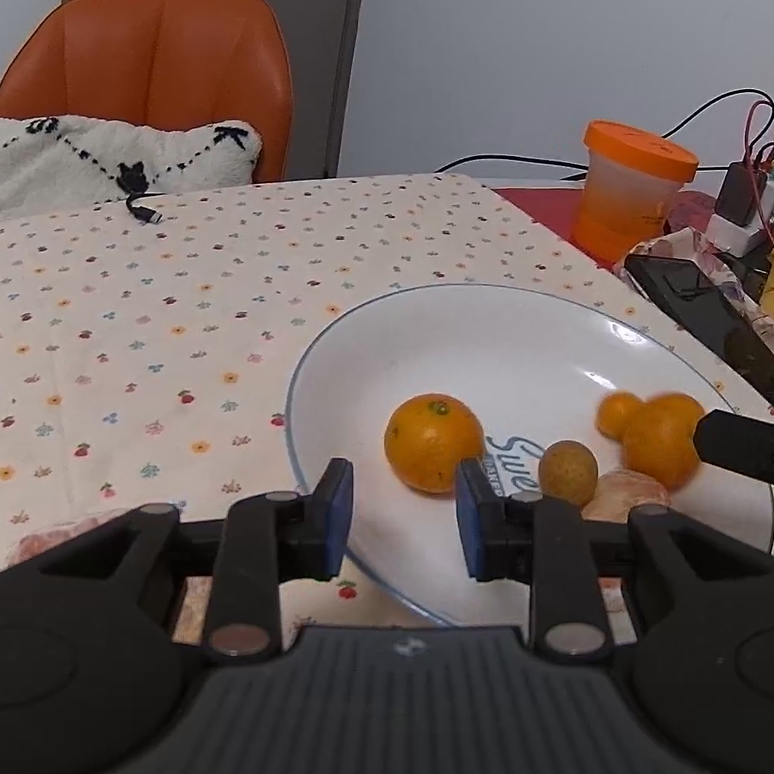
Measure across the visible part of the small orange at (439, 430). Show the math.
Real span ≈ 3.7 cm
Opposite edges: (399, 478), (463, 404)
Apparent span = √((463 - 399)² + (478 - 404)²) = 98 px
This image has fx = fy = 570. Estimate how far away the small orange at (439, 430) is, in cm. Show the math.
Depth = focal length × real span / apparent span = 570 × 3.7 / 98 = 21.5 cm
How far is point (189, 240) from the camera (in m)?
0.37
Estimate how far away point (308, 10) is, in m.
1.49
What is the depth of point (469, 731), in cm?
4.6
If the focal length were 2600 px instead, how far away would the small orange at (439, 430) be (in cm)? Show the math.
Depth = focal length × real span / apparent span = 2600 × 3.7 / 98 = 98.2 cm
